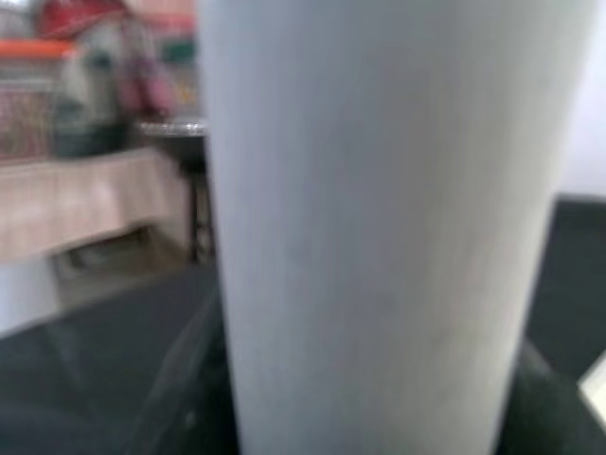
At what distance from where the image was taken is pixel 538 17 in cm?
4.1

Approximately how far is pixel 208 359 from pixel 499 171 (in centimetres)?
5.1

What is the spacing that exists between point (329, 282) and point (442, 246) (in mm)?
16

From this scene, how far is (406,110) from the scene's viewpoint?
44mm

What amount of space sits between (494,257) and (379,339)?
20 mm

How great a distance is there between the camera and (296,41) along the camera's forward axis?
4.3 cm

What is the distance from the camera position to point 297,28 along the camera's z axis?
0.04 m

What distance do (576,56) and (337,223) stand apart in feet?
0.11

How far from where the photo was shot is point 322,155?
1.86 inches

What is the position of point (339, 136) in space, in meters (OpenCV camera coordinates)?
(0.004, -0.011, 0.046)

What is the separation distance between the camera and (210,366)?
6.2 cm

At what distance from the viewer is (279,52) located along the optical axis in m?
0.04

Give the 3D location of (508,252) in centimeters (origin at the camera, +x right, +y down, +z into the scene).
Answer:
(2.9, 0.4, 5.3)

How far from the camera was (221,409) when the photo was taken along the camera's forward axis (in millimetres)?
61

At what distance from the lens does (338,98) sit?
45 mm

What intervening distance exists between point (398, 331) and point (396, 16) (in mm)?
41

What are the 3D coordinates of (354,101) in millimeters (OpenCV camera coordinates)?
(6, -14, 44)
